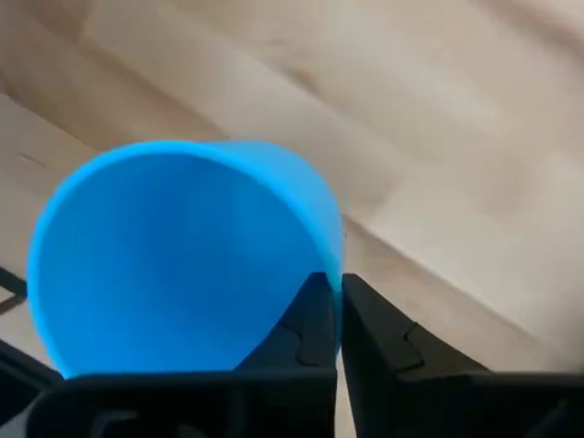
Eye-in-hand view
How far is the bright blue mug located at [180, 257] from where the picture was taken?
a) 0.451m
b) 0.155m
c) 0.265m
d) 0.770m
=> b)
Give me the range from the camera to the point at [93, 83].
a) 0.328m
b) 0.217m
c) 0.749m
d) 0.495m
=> b)
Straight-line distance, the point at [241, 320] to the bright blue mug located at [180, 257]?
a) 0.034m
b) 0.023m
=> a)
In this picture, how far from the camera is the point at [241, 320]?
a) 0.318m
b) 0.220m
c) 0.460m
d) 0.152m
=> d)
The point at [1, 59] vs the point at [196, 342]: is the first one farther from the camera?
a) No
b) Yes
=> b)
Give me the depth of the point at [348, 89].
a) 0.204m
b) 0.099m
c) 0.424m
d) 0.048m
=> a)
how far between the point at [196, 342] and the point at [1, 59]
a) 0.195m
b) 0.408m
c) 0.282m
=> a)
